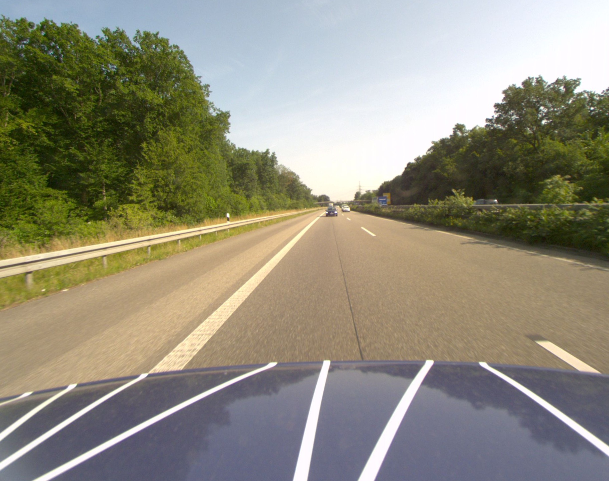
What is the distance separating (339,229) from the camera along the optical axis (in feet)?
66.7

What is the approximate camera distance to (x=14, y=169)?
30.5 m

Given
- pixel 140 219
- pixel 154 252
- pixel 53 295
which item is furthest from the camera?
pixel 140 219

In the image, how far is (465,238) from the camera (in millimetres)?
13217

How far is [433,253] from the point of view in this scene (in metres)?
9.79

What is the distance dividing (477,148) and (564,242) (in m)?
67.1

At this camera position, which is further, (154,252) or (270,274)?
(154,252)

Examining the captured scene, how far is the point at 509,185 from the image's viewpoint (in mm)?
55425

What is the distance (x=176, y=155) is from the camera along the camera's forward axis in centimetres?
3244

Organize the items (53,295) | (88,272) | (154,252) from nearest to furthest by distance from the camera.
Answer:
1. (53,295)
2. (88,272)
3. (154,252)

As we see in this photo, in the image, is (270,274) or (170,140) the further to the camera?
(170,140)

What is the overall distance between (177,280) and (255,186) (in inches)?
2660

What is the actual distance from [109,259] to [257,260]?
3922 millimetres

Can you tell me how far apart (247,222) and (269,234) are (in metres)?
3.98

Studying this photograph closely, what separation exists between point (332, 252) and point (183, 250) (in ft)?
18.9

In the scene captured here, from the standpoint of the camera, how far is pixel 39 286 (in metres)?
7.07

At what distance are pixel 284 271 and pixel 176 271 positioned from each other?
10.2ft

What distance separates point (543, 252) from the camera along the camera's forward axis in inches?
362

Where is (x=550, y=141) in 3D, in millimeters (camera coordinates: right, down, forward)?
(39472, -15679, 44304)

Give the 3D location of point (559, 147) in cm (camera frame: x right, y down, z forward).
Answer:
(4028, -1454, 4372)

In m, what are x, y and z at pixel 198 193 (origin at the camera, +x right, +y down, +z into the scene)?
(-13.78, -6.35, 41.05)

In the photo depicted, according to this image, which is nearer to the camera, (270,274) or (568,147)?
(270,274)

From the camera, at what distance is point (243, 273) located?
8.18 meters
